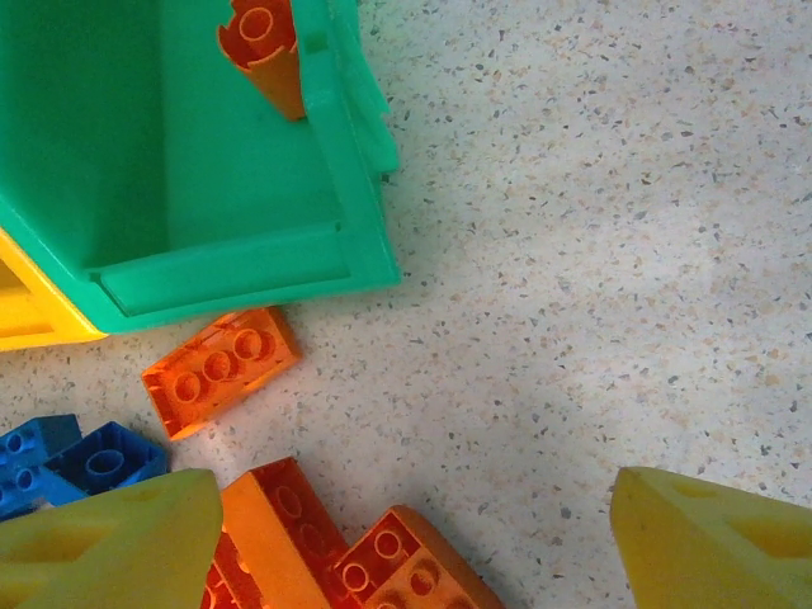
Which side of the orange brick seen at (401, 565), left or right from the camera's view, can a gripper come in from sideways with no risk of bumping the orange-red lego seen at (246, 348)?
Options: left | right
right
If a sideways scanning beam hits the orange brick seen at (401, 565) after the blue brick seen at (114, 457), is it travelling toward the left or right?
Options: right | left
right
In a horizontally mirrored copy of this shot, the orange-red lego seen at (246, 348) sits on which side of the blue brick seen at (114, 457), right or left?
Options: right | left
left
If the yellow bin seen at (38, 317) must leave the photo by the nearest side, which way does it travel, right or left?
Options: right | left
left
